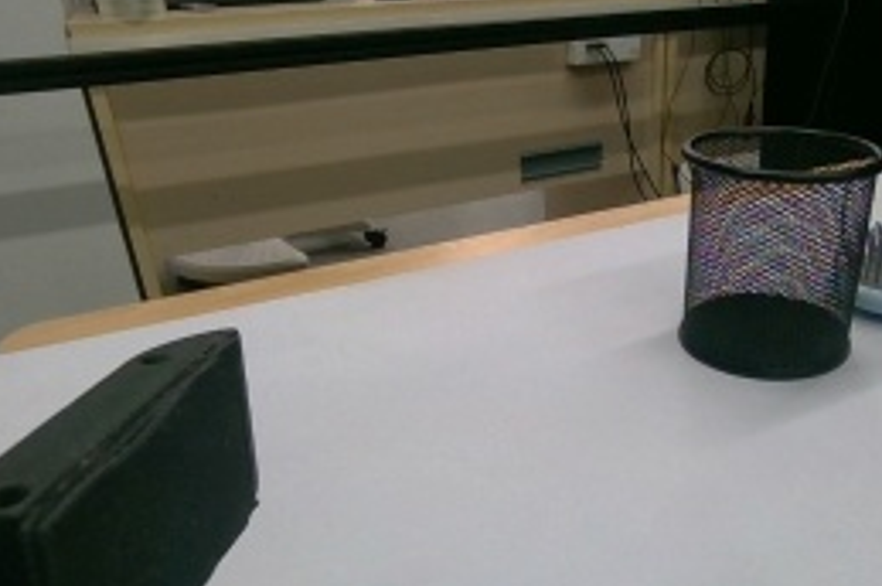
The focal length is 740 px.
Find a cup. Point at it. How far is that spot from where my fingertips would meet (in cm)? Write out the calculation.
Where the fingertips would meet: at (588, 359), depth ~ 11.4 cm
Cup: at (781, 182), depth ~ 29.9 cm
Ahead = object depth - fingertip depth = 29.9 - 11.4 = 18.5 cm
Right of the fingertips ~ 9.4 cm
Down from the fingertips ~ -5.9 cm
Distance = sqrt(ahead**2 + right**2 + down**2) = sqrt(18.5**2 + 9.4**2 + (-5.9)**2) = 21.6 cm
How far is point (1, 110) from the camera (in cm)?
116.2
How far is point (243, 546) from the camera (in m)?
0.252
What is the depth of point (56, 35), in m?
1.164
